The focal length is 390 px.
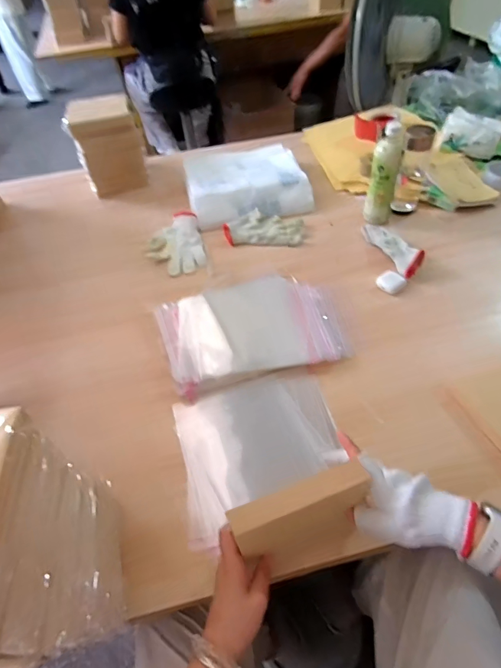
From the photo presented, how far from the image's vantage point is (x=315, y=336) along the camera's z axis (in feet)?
2.243

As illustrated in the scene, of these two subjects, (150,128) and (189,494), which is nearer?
(189,494)

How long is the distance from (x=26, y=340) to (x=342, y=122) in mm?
1062

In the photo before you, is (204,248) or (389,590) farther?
(204,248)

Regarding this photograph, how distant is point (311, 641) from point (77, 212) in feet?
3.942

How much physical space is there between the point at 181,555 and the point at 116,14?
2222mm

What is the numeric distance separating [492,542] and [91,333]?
70.9 cm

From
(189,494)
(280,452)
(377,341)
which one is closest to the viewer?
(189,494)

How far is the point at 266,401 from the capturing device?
636 mm

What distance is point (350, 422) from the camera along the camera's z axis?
59.2 cm

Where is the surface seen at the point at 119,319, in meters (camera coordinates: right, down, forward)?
(-0.269, -0.030, 0.789)

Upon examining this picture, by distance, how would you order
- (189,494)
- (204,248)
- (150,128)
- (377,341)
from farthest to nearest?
(150,128) → (204,248) → (377,341) → (189,494)

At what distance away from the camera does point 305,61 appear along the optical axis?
7.073 feet

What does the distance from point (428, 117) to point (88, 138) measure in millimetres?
1013

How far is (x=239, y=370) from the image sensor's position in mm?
672

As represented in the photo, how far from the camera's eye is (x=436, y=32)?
1.226 metres

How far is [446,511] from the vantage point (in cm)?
38.7

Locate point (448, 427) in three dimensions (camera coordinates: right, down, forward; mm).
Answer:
(302, 142, 587)

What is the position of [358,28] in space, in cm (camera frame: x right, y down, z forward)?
(32.4, -91.7, 115.8)

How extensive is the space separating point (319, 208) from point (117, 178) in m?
0.559

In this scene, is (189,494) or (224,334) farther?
(224,334)

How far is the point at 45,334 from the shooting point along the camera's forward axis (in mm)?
761

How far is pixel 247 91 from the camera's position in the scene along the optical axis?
7.746 ft
